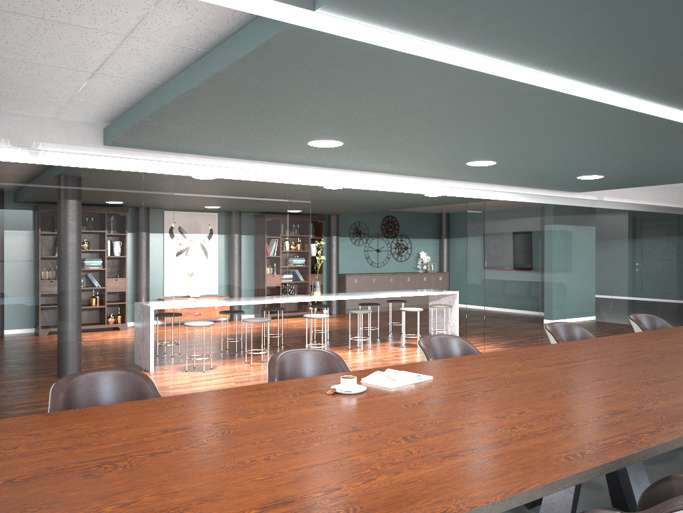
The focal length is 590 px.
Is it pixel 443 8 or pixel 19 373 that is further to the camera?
pixel 19 373

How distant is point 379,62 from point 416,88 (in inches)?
16.8

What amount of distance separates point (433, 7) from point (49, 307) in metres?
3.50

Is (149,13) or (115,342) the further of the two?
(115,342)

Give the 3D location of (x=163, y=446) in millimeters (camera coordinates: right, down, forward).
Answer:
(-512, 546, 1703)

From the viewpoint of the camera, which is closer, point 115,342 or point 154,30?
point 154,30

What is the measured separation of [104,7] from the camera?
2.25 m

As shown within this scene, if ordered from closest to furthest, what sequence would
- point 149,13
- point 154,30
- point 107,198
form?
point 149,13 < point 154,30 < point 107,198

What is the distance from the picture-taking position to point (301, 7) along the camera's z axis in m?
1.86

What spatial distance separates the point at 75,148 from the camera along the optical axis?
4.18 meters

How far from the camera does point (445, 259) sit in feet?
46.2

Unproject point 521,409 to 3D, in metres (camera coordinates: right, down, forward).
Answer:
(0.64, 0.55, 2.11)

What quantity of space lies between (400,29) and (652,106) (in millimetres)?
1720

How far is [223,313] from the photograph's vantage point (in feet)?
16.1

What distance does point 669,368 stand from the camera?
9.45ft

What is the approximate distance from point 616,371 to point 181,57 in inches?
100

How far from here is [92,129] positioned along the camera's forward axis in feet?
13.9

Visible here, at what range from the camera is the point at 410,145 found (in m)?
4.25

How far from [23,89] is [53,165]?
889 mm

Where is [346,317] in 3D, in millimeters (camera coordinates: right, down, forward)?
(98, 1195, 11586)

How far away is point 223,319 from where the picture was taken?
4.92 metres

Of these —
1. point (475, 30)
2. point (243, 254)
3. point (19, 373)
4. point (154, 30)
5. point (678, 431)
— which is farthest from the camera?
point (243, 254)

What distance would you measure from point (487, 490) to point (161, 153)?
150 inches
